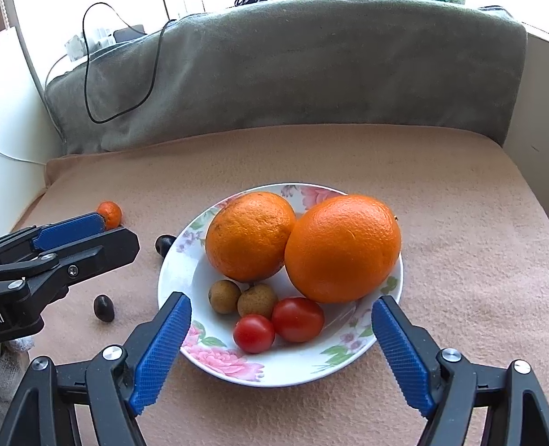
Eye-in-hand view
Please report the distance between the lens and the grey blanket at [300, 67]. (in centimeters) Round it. 30
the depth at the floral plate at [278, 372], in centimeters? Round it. 14
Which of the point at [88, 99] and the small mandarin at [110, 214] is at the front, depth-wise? small mandarin at [110, 214]
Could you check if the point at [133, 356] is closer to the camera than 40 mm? No
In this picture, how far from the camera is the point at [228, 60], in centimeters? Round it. 30
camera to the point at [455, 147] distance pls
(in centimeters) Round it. 29
